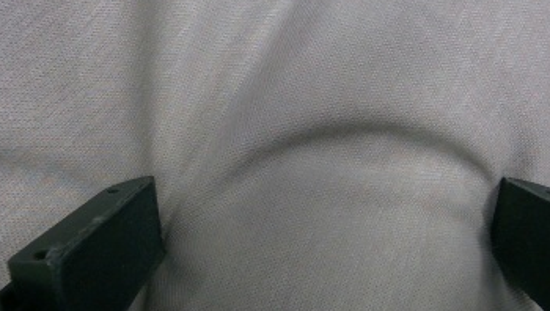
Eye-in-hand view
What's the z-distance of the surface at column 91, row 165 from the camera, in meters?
0.097 m
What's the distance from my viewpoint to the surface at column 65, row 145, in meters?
0.098 m
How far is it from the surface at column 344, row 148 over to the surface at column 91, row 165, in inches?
2.8 in
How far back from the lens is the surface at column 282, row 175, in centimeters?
9.3 cm
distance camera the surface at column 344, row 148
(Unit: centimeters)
9.5 cm
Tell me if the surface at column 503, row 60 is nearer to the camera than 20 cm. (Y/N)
Y
